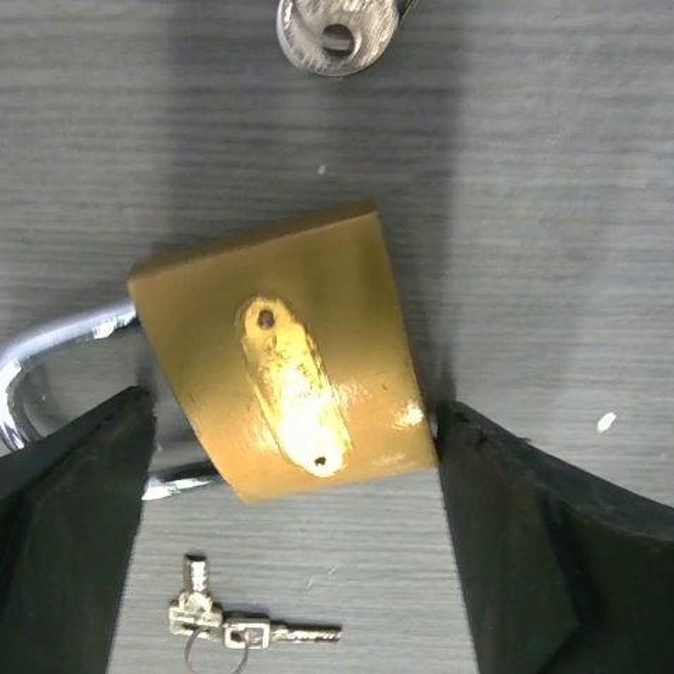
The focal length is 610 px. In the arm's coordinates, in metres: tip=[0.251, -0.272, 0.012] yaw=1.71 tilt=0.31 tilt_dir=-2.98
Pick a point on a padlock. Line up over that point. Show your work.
Padlock: at (266, 308)
Spot straight below the gripper: (291, 413)
Error right in the picture ≈ -0.005 m
Error up in the picture ≈ 0.039 m
Picture right, in the arm's axes = (cos(yaw), sin(yaw)) = (cos(1.71), sin(1.71)) = (-0.139, 0.990)
Picture up, in the arm's axes = (-sin(yaw), cos(yaw)) = (-0.990, -0.139)
Move = error right × picture right + error up × picture up = -0.005 × (-0.139, 0.990) + 0.039 × (-0.990, -0.139) = (-0.038, -0.010) m
Goal = tip + move = (0.251, -0.272) + (-0.038, -0.010) = (0.213, -0.282) m
Distance to move = √((-0.038)² + (-0.010)²) = 0.039 m
Lined up to begin with (within 0.02 m)? 0.039 ≥ 0.02, so no
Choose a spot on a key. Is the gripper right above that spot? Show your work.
Key: at (253, 632)
Spot straight below the gripper: (291, 413)
Error right in the picture ≈ -0.014 m
Error up in the picture ≈ -0.098 m
Picture right, in the arm's axes = (cos(yaw), sin(yaw)) = (cos(1.71), sin(1.71)) = (-0.139, 0.990)
Picture up, in the arm's axes = (-sin(yaw), cos(yaw)) = (-0.990, -0.139)
Move = error right × picture right + error up × picture up = -0.014 × (-0.139, 0.990) + (-0.098) × (-0.990, -0.139) = (0.099, 0.000) m
Goal = tip + move = (0.251, -0.272) + (0.099, 0.000) = (0.350, -0.272) m
Distance to move = √(0.099² + 0.000²) = 0.099 m
Lined up (within 0.02 m)? 0.099 ≥ 0.02, so no
